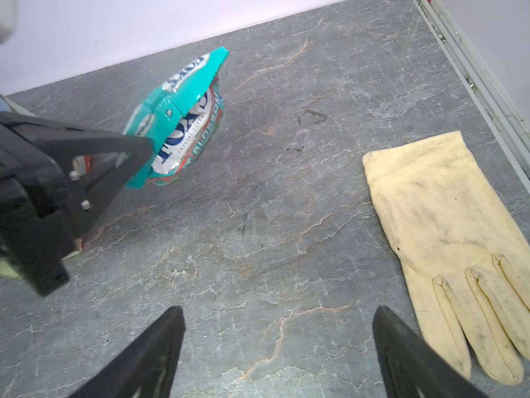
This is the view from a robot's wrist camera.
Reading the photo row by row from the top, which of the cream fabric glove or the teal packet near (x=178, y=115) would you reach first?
The teal packet.
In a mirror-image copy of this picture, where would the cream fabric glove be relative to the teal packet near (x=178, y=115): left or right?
Left.
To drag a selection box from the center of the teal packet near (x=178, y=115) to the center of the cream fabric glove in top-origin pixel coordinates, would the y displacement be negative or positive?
Positive.
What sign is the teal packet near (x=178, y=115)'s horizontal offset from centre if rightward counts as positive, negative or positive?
Negative.
